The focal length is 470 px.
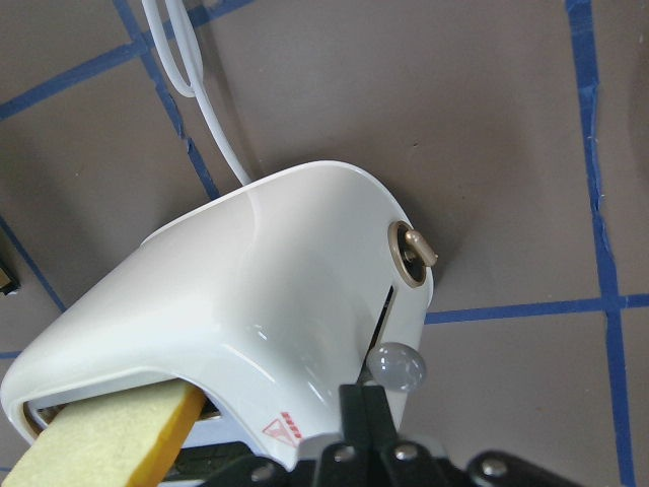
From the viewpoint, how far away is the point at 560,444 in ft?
1.197

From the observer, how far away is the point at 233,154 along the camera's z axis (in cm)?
31.3

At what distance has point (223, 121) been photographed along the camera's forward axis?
30.9 centimetres

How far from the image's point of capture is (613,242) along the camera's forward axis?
272mm

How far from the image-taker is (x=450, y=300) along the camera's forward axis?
1.072ft

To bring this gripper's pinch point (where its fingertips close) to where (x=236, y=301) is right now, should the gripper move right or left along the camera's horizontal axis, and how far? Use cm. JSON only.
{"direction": "left", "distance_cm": 4.8}

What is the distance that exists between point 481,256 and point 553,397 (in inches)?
5.13

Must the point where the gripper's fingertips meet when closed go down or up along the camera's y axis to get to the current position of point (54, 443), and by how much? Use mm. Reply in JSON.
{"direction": "down", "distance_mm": 39}

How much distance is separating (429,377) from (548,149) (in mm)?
199

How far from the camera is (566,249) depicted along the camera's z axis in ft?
0.926

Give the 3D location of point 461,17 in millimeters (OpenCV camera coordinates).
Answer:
(66, -113, 236)

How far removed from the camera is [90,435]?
8.65 inches

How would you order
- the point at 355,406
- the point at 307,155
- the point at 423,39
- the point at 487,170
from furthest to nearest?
1. the point at 307,155
2. the point at 487,170
3. the point at 423,39
4. the point at 355,406

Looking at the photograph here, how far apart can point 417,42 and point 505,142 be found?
0.241 feet

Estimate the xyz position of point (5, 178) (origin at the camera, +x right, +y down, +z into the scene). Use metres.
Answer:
(-0.283, -0.054, 0.406)

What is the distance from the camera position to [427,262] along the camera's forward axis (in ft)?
0.875

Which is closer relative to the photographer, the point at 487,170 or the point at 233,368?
the point at 233,368

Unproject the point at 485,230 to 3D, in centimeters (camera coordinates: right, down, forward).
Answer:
(9.6, -0.6, 29.2)

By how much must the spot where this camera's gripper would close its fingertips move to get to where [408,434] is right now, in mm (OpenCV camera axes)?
(57, 110, 251)

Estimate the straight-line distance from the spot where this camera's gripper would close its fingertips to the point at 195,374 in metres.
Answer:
0.071

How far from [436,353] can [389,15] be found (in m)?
0.237

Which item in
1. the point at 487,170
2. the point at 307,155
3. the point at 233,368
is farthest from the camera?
the point at 307,155

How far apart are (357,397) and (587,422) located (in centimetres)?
28.4

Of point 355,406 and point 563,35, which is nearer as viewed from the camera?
point 355,406

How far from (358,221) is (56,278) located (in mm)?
359

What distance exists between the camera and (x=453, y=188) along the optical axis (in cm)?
28.4
